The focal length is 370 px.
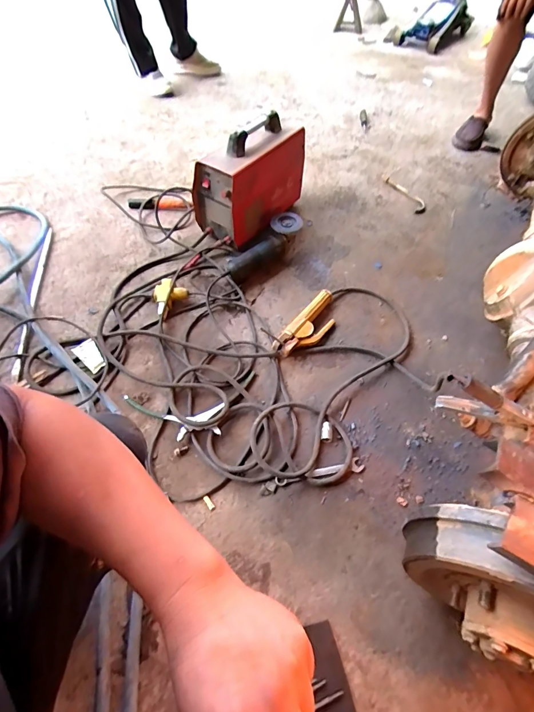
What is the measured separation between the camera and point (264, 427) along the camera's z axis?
2.694 feet

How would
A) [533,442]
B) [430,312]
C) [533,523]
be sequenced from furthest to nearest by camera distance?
1. [430,312]
2. [533,442]
3. [533,523]

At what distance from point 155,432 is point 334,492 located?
15.95 inches

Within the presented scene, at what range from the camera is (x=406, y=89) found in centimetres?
167.3

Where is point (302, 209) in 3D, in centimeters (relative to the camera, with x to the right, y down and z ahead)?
(12.2, -49.9, 126.2)

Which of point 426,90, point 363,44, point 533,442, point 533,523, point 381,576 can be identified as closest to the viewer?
point 533,523

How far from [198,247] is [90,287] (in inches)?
12.85

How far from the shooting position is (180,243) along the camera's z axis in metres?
1.12

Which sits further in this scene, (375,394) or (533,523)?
(375,394)

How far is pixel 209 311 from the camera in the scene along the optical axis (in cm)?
102.4

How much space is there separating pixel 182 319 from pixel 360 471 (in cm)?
59.1

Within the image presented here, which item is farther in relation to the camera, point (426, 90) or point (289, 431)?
point (426, 90)

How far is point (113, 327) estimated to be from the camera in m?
0.98

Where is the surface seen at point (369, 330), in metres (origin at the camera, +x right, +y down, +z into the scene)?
(0.273, -0.068, 0.987)

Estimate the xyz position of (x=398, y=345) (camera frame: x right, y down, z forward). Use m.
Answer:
(0.342, -0.027, 0.962)

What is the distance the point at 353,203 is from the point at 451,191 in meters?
0.38

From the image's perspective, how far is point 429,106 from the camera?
5.393 ft

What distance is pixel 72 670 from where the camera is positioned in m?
0.59

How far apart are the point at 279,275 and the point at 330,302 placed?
0.18 metres

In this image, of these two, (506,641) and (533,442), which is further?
(533,442)

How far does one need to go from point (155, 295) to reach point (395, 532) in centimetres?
80.5

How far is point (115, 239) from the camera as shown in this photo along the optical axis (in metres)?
1.17

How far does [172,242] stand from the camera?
1.13 m
